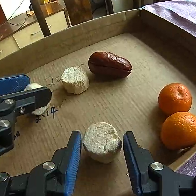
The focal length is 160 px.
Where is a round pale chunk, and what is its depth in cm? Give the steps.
Pixel: (102, 144)
Opposite edges: (85, 131), (118, 152)
Span in the image = √((118 − 85)² + (152 − 131)²) = 39 px
Actual span ≈ 2.9 cm
Depth = focal length × actual span ÷ span in the image = 160 × 2.9 ÷ 39 = 11.9 cm
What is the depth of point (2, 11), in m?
1.419
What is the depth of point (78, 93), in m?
0.175
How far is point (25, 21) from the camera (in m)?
1.408
